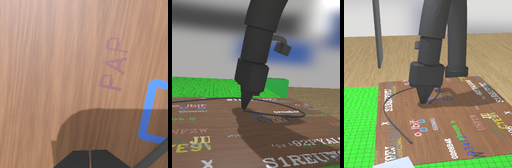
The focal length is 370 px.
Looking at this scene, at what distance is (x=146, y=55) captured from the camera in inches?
5.44

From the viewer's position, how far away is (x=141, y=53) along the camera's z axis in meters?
0.138

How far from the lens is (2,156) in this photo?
0.536 ft

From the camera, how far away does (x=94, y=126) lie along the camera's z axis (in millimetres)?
151

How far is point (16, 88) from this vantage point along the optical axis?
0.497 ft
